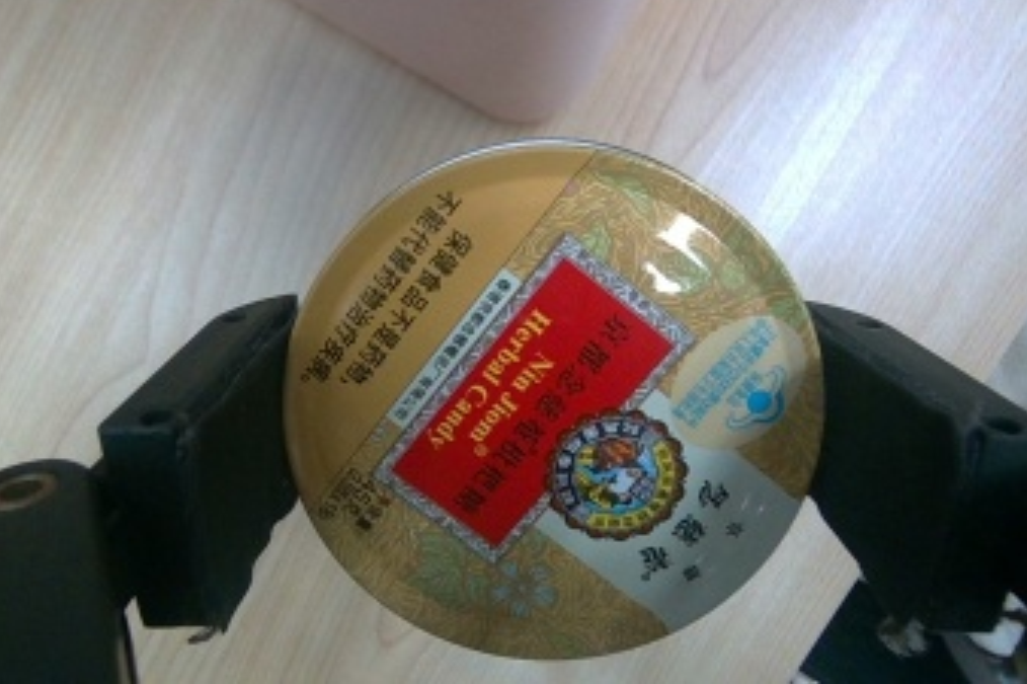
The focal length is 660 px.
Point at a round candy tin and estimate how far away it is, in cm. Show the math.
Position in the image: (554, 360)
Edge pixels: (366, 588), (738, 217)
Size in pixels = √((738 - 366)² + (588 - 217)²) = 525 px
Physical size ≈ 6.6 cm
Depth = focal length · physical size / size in pixels = 660 · 6.6 / 525 = 8.3 cm
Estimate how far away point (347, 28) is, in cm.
20.6
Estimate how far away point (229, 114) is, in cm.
21.6
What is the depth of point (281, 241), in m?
0.219
